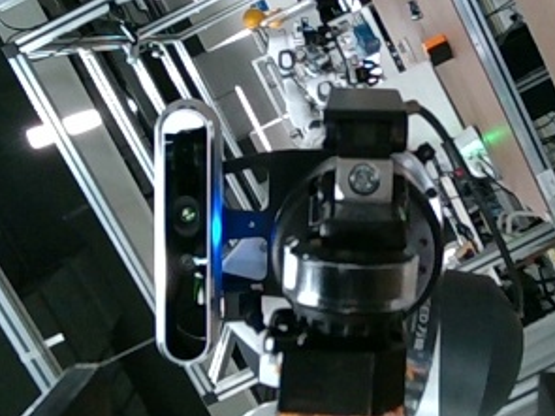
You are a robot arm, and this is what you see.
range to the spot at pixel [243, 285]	36.9 centimetres
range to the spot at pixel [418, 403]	44.8 centimetres
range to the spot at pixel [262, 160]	36.2 centimetres
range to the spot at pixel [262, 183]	39.4 centimetres
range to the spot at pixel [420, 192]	34.1 centimetres
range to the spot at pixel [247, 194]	40.3 centimetres
